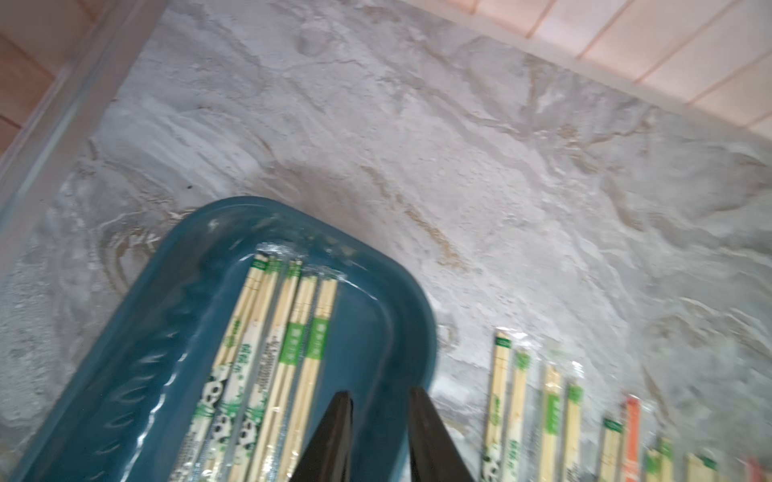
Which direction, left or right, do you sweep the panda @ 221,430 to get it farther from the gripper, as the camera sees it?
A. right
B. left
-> B.
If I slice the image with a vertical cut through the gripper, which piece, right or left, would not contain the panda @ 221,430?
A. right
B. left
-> A.
